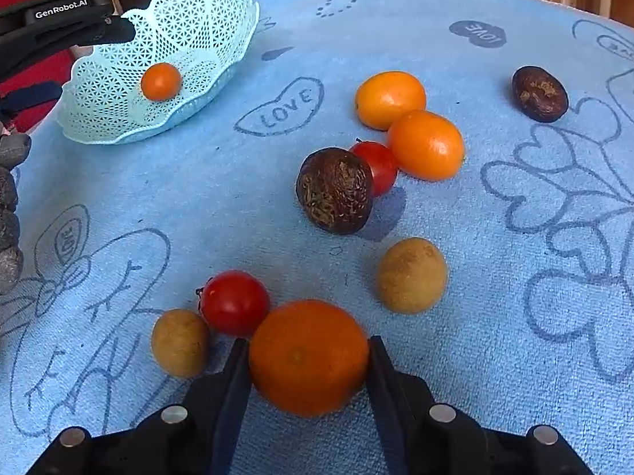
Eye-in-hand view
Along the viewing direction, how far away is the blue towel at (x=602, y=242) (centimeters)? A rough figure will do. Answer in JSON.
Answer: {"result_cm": 13}
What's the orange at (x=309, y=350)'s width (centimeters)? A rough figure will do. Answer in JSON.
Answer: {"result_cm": 4}
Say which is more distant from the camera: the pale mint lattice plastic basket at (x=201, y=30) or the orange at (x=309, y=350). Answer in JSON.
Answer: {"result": "pale mint lattice plastic basket"}
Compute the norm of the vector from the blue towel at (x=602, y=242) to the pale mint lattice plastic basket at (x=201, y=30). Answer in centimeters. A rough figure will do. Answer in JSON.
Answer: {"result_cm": 42}
